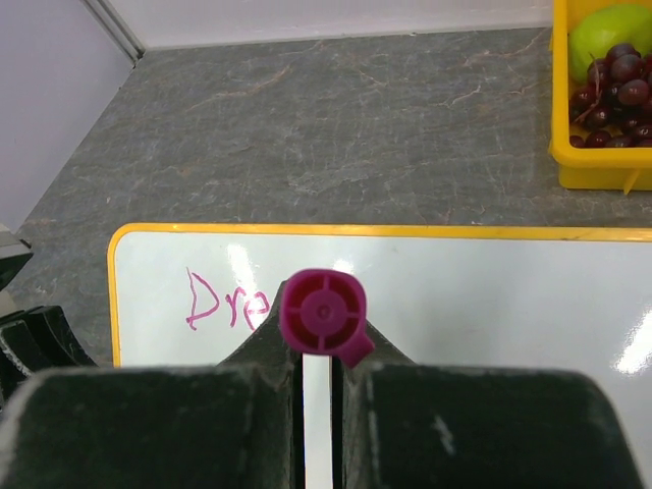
> Assess if the point at (216,208) is at a larger distance from the camera than the letters located at (217,301). (yes/no)
Yes.
> Compute the depth of the point at (607,159) in camera coordinates.
30.9 cm.
> From where this photo was taken, how far away is the point at (532,82)?
44.4 cm.
> If you measured from the camera, how much farther would the point at (394,118) be than the point at (511,178)?
8.5 cm.
